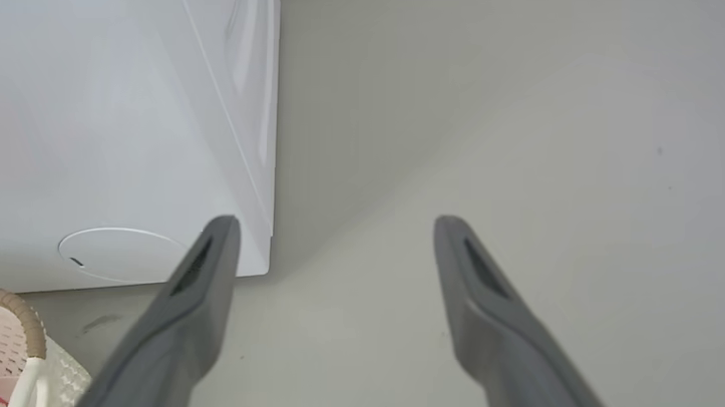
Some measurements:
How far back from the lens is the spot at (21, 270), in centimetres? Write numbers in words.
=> Forty-two centimetres.
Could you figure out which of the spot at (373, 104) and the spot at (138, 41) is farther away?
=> The spot at (373, 104).
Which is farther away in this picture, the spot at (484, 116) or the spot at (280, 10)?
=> The spot at (280, 10).
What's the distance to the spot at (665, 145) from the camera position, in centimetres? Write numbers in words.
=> Fifty-eight centimetres.
